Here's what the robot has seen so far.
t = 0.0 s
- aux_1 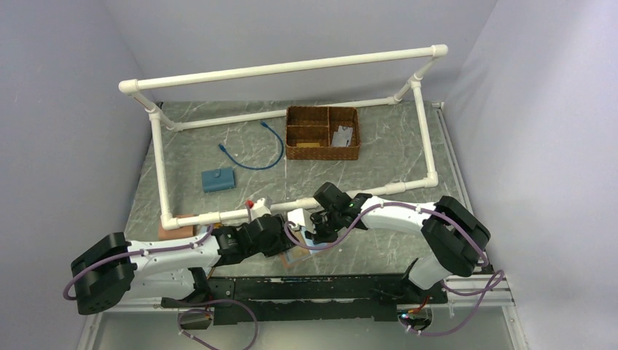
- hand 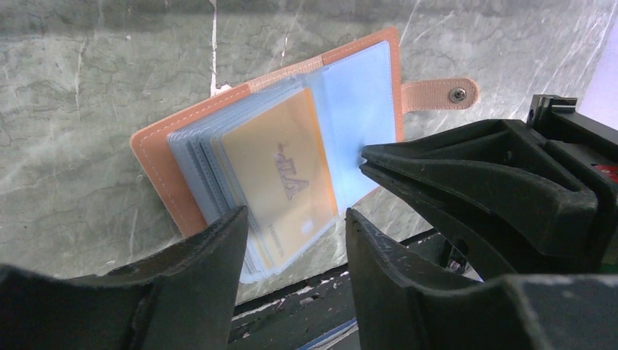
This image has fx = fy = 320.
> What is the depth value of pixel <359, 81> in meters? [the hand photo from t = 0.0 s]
0.179 m
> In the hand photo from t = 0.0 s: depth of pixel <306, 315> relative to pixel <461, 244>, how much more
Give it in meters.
0.099 m
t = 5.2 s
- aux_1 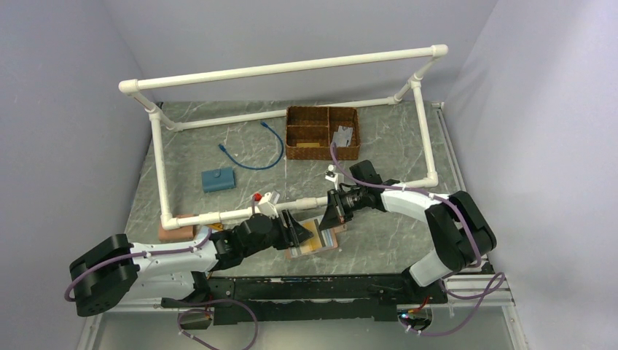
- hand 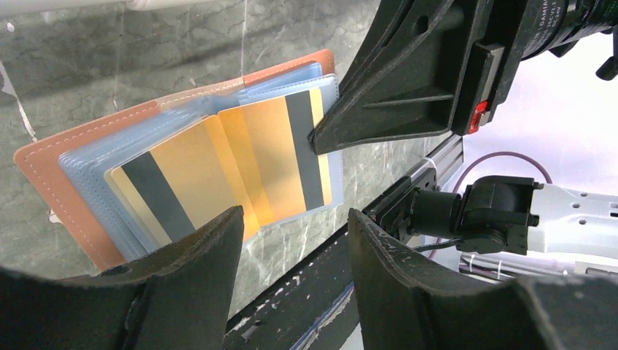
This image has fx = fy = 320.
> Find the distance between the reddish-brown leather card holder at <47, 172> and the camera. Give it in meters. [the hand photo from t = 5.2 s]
0.123 m
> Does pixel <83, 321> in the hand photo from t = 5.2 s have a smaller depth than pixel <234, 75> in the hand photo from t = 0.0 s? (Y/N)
Y
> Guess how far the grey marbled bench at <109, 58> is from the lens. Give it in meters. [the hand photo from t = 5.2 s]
0.156 m
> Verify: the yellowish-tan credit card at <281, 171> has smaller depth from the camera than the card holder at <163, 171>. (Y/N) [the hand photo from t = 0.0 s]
N
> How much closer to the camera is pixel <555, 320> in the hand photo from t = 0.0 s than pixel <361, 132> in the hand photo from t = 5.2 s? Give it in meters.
0.148 m
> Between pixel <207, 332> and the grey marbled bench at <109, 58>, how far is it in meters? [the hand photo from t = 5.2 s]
0.141 m
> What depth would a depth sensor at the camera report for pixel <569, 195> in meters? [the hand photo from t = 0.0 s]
0.093 m
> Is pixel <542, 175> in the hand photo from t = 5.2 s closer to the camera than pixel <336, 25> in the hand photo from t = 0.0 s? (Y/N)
N
